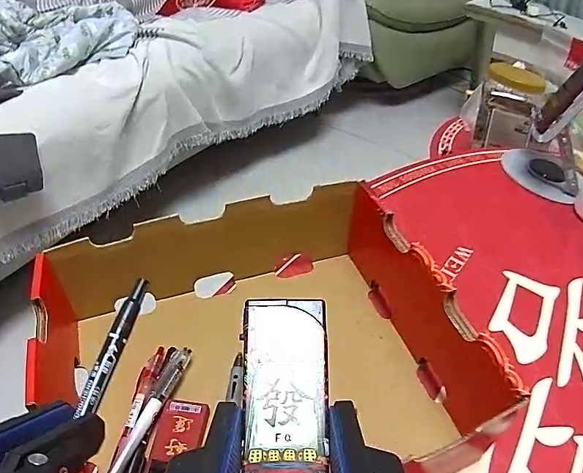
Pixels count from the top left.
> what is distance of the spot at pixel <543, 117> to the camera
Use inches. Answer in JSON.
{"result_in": 22.2}
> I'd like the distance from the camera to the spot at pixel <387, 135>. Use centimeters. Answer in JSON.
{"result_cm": 163.0}
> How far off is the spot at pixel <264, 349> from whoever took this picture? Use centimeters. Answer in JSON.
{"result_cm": 12.3}
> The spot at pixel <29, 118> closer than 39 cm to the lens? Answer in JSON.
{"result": false}
